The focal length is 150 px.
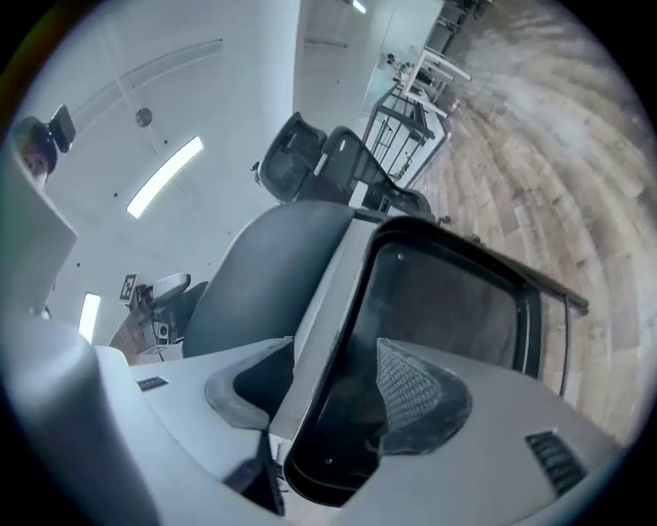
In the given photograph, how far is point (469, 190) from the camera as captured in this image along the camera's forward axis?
0.873 metres

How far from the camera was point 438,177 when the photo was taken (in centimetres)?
140.4

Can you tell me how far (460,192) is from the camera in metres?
0.984

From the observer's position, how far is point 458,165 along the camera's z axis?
1071 millimetres

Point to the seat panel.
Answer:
(441,309)

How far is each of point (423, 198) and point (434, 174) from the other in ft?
4.244

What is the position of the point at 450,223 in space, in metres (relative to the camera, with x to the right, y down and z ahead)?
(0.934, -0.317, 1.029)

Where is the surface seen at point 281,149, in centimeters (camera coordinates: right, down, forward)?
(-16.3, -37.7, 43.2)

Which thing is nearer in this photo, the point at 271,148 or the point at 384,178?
the point at 271,148

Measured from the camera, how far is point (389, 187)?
28.36 inches

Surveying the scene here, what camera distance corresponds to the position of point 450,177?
46.32 inches

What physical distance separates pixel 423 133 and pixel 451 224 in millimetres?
1591

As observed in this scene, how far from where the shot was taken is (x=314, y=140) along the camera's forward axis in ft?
1.606

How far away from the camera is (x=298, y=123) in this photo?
0.432m

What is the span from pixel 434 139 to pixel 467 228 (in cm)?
171.2

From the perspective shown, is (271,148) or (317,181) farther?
(317,181)

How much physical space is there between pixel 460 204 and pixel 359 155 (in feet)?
3.069
